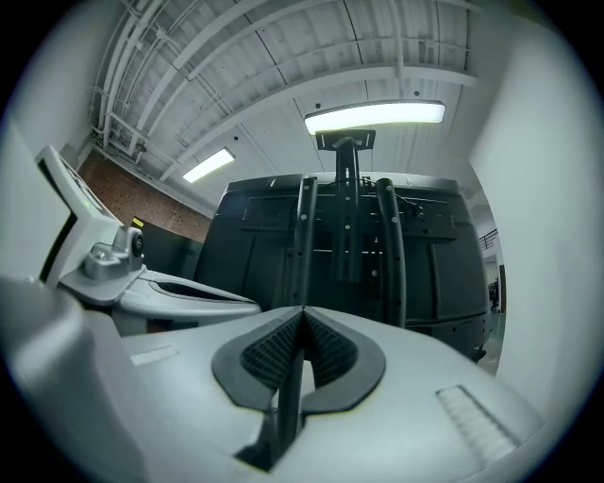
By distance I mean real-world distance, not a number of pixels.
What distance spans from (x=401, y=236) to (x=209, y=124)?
7.539 ft

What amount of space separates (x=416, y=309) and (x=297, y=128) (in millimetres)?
1884

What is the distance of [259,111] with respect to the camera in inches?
42.91

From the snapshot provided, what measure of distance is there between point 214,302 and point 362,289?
1.068ft

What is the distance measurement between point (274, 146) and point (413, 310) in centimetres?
209.7

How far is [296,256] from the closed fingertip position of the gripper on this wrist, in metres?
0.207

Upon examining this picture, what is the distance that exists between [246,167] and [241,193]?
1.820 m

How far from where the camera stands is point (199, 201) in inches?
114.58

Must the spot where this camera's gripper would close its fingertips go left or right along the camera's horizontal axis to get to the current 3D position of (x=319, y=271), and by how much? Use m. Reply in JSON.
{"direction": "right", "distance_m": 0.042}

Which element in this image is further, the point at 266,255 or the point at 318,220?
the point at 266,255

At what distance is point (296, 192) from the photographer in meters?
0.544

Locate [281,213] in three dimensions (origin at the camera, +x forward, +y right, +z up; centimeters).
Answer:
(41.2, -7.3, 7.4)

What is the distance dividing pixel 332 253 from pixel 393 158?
199.1 centimetres

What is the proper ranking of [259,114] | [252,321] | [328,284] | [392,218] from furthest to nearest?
[259,114] → [328,284] → [392,218] → [252,321]

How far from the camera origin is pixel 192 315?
6.9 centimetres

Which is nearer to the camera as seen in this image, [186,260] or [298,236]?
[298,236]

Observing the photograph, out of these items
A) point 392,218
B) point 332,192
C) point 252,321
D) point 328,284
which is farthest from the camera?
point 332,192

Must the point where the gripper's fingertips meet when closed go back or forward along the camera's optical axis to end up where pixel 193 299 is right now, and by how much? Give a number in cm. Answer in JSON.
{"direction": "back", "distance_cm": 2.4}

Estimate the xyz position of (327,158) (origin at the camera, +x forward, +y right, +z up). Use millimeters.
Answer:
(1791, 285, 1101)

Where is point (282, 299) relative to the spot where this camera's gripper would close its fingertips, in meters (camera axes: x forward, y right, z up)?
(0.270, -0.059, -0.118)

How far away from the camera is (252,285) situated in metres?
0.416

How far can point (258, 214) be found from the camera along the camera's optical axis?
1.411ft

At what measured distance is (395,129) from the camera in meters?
1.203

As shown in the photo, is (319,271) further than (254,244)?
No

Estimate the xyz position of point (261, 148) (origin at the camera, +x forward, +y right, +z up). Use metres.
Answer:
(1.698, -0.607, 1.233)

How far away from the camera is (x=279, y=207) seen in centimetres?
42.1

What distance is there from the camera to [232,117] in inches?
44.28
